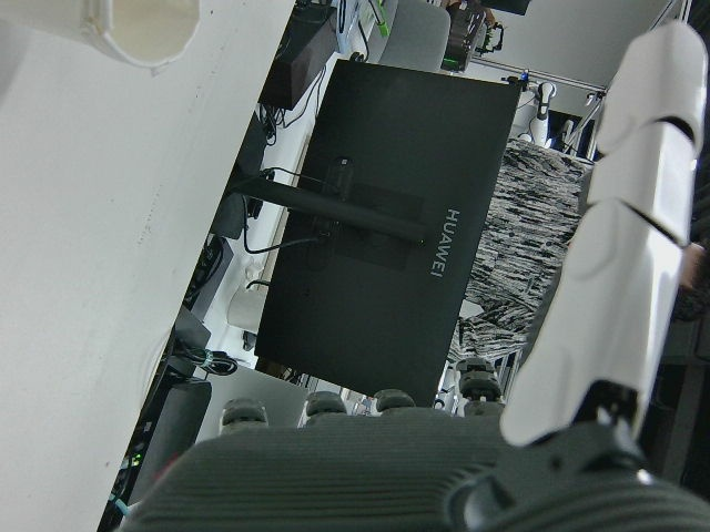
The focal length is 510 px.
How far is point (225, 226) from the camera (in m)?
0.867
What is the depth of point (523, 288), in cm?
138.5
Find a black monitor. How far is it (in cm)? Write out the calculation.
Pixel: (363, 302)
Edges: (335, 383), (420, 72)
Size in pixels = √((420 - 335)² + (383 - 72)²) = 322 px
True size ≈ 52.5 cm
Depth = focal length · true size / size in pixels = 510 · 52.5 / 322 = 83.2 cm
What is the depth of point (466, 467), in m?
0.091
